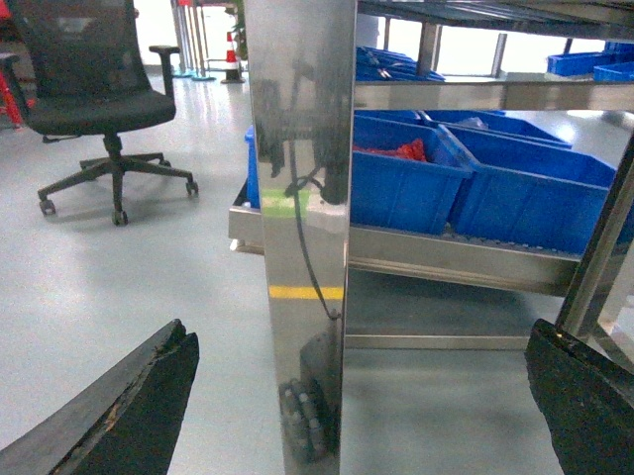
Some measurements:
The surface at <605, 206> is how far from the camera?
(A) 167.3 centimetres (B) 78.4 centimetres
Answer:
(B) 78.4 centimetres
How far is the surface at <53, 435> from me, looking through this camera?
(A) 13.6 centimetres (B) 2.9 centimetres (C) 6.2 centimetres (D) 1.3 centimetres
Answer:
(C) 6.2 centimetres
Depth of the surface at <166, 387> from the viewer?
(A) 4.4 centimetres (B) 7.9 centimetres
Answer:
(B) 7.9 centimetres
